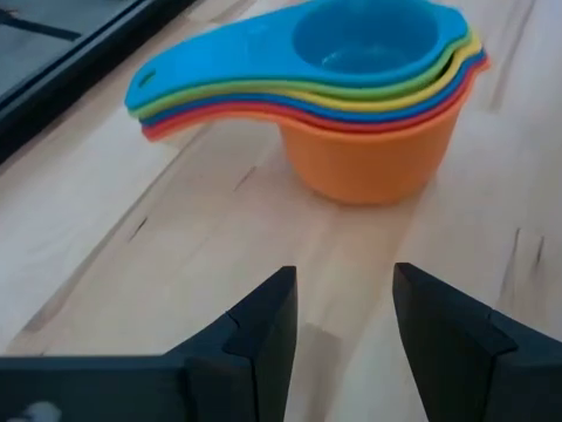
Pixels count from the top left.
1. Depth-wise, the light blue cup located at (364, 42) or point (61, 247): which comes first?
light blue cup located at (364, 42)
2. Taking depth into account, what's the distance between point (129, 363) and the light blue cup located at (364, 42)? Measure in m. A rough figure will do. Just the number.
0.16
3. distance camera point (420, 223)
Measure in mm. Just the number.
171
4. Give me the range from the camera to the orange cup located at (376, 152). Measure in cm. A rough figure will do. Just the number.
14
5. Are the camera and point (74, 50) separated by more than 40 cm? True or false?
False.
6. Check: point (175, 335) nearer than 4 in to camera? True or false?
False.
